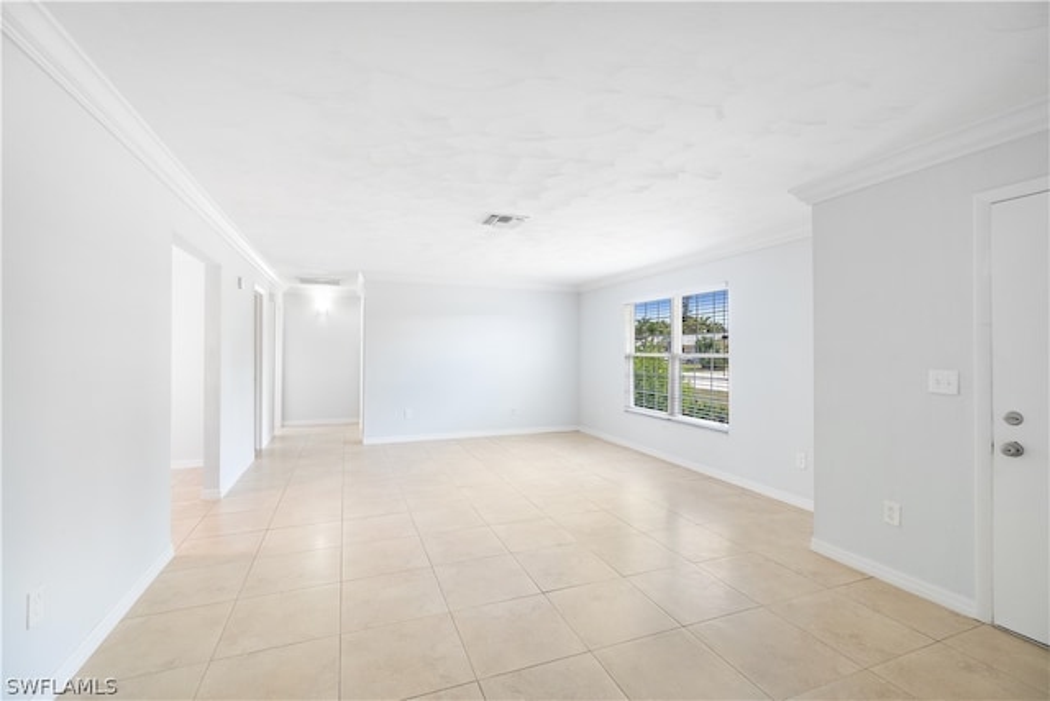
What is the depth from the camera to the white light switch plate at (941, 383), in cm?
242.4
